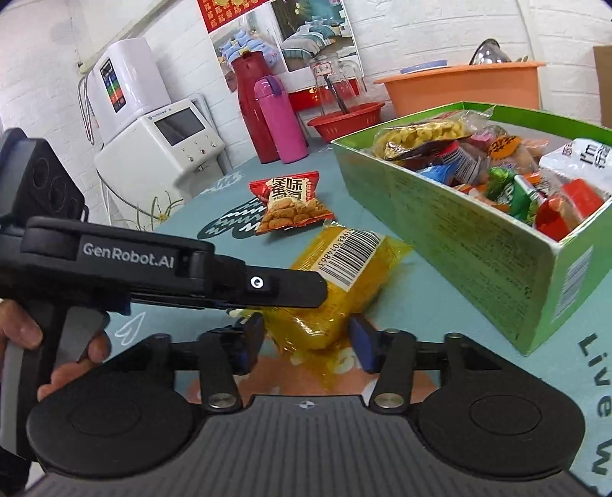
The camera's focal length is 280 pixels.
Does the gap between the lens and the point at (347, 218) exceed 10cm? yes
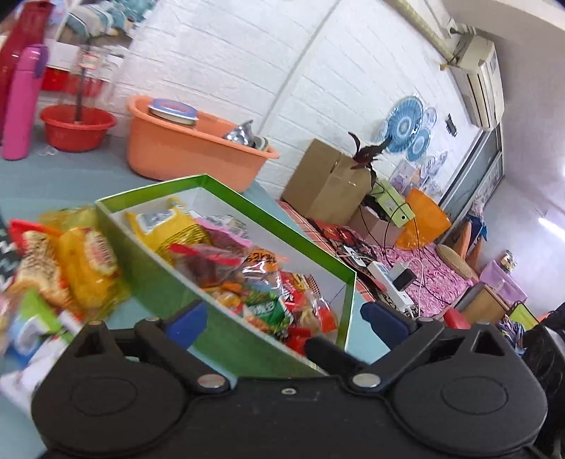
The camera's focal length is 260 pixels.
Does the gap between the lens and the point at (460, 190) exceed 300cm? no
